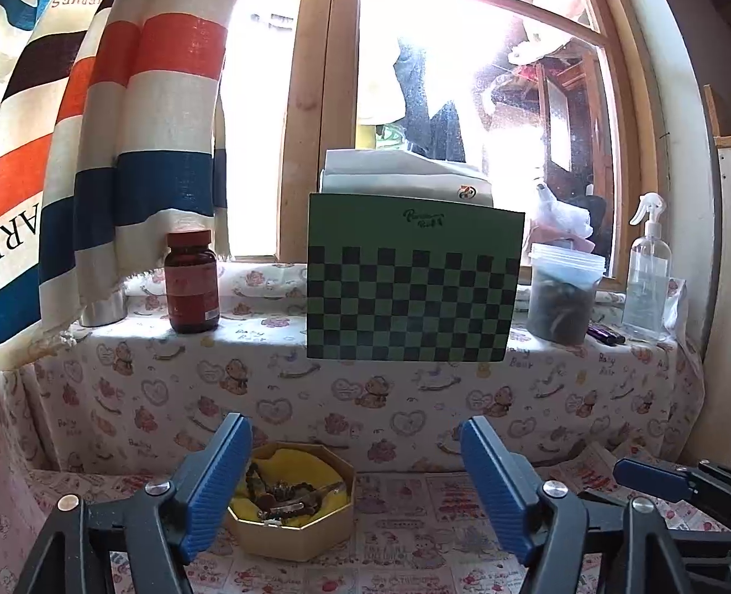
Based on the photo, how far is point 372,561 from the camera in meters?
0.208

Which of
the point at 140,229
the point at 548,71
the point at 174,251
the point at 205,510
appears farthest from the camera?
the point at 548,71

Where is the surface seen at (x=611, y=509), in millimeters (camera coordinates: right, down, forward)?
(67, 54, 59)

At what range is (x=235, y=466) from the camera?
0.086 meters

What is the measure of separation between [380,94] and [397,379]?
0.566 metres

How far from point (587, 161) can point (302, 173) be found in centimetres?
97.7

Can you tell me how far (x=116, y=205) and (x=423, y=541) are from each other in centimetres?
39.1

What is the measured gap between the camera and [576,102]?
0.857 metres

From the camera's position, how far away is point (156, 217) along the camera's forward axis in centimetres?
26.7

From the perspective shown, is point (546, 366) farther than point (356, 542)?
Yes

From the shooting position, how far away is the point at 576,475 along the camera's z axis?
30.5 centimetres

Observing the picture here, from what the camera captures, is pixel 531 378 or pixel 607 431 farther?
pixel 607 431

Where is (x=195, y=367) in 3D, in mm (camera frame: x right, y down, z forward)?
(-164, 66, 293)

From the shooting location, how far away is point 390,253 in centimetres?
25.5

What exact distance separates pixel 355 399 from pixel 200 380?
0.154 metres

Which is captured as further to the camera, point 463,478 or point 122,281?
point 463,478

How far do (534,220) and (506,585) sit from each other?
497 mm

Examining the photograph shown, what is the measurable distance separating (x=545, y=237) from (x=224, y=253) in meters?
0.468

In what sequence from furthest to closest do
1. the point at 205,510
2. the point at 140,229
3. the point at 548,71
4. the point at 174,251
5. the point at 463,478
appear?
the point at 548,71, the point at 463,478, the point at 174,251, the point at 140,229, the point at 205,510

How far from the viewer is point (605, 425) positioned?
341mm

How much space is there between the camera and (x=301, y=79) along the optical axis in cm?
39.6

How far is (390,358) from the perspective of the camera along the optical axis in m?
0.279

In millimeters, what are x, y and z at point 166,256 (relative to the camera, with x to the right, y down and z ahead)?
(-198, -44, 297)
